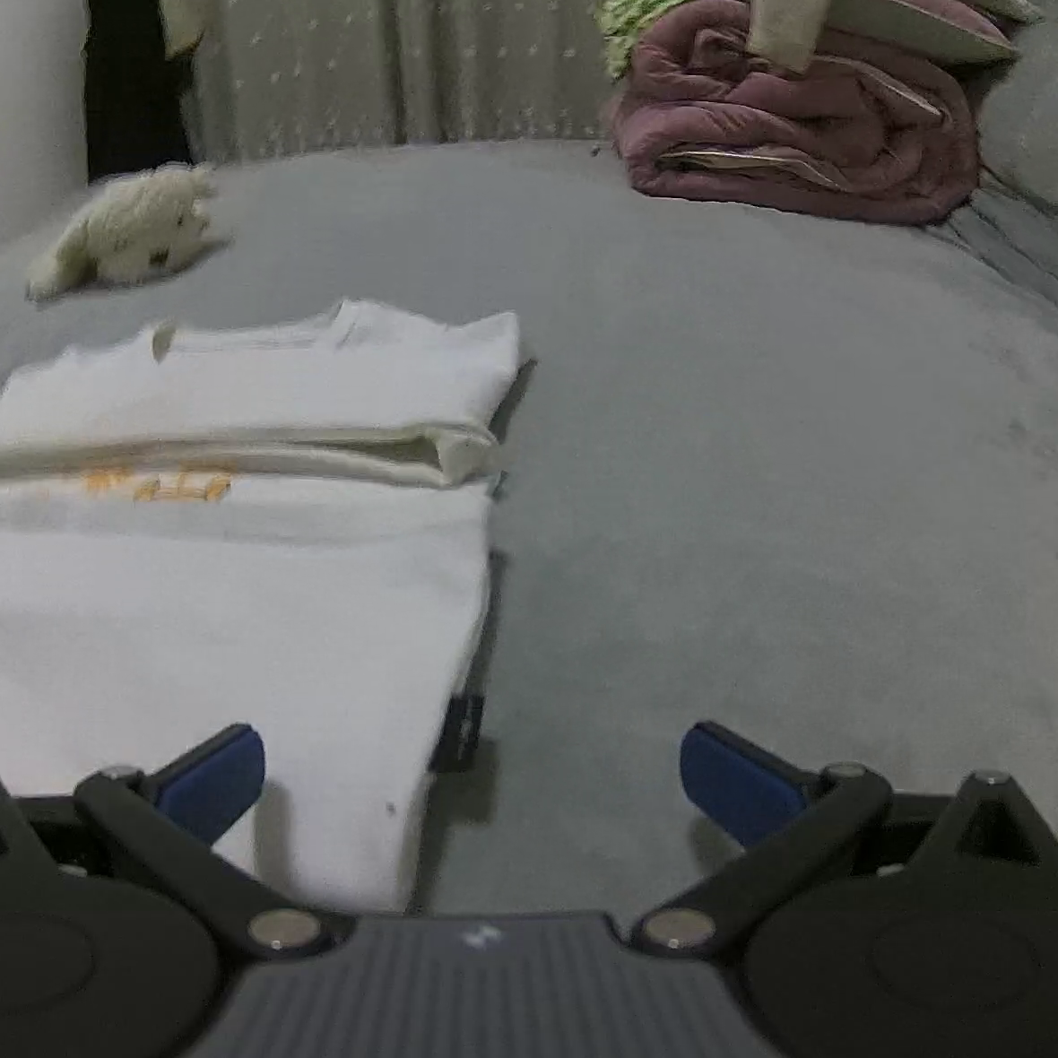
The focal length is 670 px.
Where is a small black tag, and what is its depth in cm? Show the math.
Pixel: (454, 756)
Opposite edges: (448, 772), (472, 695)
Apparent size = √((472 − 448)² + (772 − 695)²) = 81 px
Physical size ≈ 2.2 cm
Distance = focal length × physical size ÷ apparent size = 670 × 2.2 ÷ 81 = 18.2 cm
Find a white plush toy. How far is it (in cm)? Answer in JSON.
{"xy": [140, 229], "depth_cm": 55.8}
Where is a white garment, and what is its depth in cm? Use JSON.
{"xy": [364, 392], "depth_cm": 30.4}
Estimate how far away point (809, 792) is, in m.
0.088
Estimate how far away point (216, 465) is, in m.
0.284
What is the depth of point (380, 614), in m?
0.212
